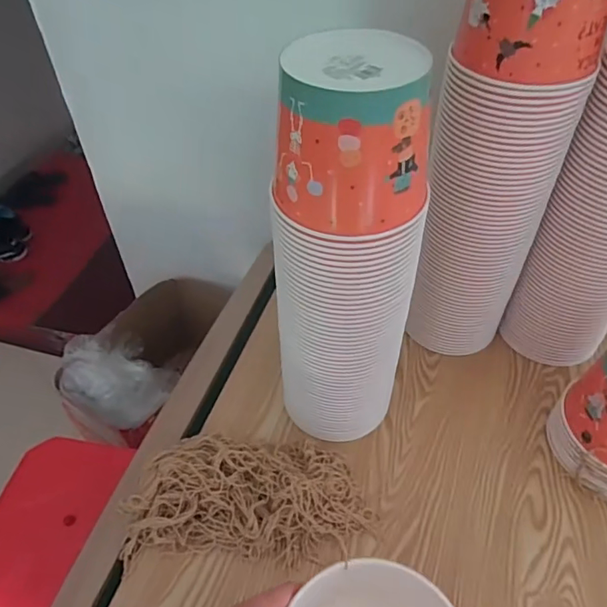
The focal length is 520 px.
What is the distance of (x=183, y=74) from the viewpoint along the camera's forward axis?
114.5 centimetres

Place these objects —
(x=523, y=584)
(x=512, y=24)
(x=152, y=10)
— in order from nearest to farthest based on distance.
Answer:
(x=512, y=24) < (x=523, y=584) < (x=152, y=10)

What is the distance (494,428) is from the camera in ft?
2.531

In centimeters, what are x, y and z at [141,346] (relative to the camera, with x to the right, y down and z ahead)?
(-38.9, 10.3, 123.7)

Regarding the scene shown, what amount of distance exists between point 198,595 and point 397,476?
29.9 centimetres

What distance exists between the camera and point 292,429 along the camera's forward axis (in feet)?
2.565

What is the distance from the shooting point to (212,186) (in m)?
1.314

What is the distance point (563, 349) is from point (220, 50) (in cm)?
93.6

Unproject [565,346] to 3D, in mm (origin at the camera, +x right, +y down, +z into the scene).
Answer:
(419, 69, 824)

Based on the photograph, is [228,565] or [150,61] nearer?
[228,565]

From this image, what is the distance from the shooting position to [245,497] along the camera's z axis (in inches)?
26.04

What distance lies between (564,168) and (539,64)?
182 mm

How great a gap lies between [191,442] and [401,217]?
0.427m

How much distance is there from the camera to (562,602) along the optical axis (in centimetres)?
61.5

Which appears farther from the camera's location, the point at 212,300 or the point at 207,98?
the point at 212,300

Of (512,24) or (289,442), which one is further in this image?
(289,442)

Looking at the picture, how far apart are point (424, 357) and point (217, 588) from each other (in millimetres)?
464

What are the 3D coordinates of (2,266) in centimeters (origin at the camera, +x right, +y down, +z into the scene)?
(-125.9, -15.4, 215.4)

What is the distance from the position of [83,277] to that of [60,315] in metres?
0.180

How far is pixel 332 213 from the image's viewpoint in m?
0.474

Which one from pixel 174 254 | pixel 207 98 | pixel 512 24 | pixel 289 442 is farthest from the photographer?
pixel 174 254

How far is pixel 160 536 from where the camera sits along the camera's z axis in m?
0.650

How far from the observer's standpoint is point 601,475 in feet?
2.207
